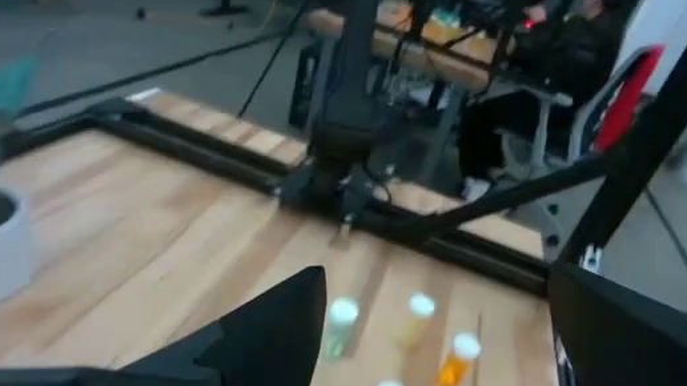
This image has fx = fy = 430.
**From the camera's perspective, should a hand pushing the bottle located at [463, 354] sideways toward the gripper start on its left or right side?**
Right.

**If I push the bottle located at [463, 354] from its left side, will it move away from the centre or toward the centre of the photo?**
Away from the centre.

